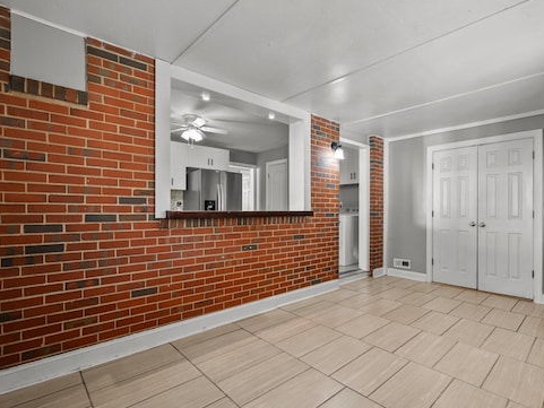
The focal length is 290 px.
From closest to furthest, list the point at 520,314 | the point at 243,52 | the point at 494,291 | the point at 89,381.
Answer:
the point at 89,381 < the point at 243,52 < the point at 520,314 < the point at 494,291

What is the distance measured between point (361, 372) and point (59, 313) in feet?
6.78

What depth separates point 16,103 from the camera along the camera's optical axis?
6.49ft

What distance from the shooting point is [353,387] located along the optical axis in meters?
1.75

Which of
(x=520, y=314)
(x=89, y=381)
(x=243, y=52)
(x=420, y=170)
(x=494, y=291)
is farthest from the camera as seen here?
(x=420, y=170)

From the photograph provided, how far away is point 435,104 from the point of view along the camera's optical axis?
321 cm

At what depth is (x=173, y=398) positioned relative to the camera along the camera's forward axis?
174 cm

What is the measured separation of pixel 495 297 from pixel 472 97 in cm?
245

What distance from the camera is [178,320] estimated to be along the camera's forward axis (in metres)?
2.55

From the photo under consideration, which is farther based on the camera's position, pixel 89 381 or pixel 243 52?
pixel 243 52

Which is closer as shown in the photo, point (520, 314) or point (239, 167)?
point (520, 314)

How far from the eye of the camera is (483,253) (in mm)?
3689

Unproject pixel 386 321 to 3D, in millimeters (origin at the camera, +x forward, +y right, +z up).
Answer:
(2744, 1132, -1158)

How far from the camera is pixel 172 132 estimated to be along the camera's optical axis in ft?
16.9

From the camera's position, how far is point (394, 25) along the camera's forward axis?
1903 mm

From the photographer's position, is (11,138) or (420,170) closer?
(11,138)

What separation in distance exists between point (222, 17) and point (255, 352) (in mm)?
2367

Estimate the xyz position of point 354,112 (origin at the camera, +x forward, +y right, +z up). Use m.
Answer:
(3.60, 1.04, 1.13)

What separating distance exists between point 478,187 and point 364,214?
1.61 meters

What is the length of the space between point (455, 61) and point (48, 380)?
12.2ft

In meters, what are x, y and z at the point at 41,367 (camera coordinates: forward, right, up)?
(1.97, -1.46, -1.05)

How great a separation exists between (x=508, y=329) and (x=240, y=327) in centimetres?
249

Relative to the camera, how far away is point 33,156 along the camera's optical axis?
202 cm
